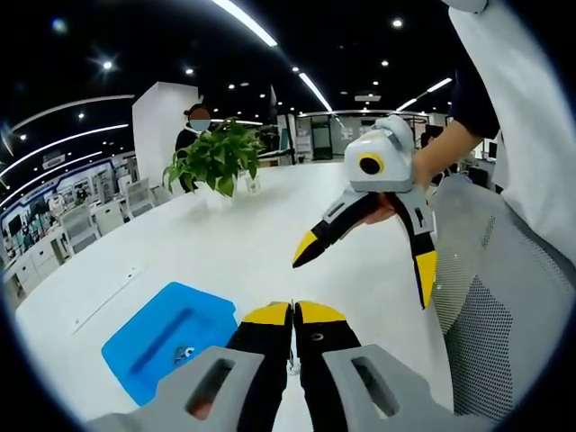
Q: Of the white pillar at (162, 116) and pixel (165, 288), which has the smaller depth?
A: The closer one is pixel (165, 288).
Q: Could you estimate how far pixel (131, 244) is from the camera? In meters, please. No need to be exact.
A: I'd say 0.47 meters.
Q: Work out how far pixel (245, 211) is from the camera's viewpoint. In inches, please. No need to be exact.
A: It's 26 inches away.
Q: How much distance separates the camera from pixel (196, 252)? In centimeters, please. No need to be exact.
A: I'd say 41 centimeters.
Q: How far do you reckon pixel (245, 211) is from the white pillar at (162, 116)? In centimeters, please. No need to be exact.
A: That's roughly 299 centimeters.
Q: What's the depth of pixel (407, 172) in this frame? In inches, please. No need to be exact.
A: Close to 7 inches.
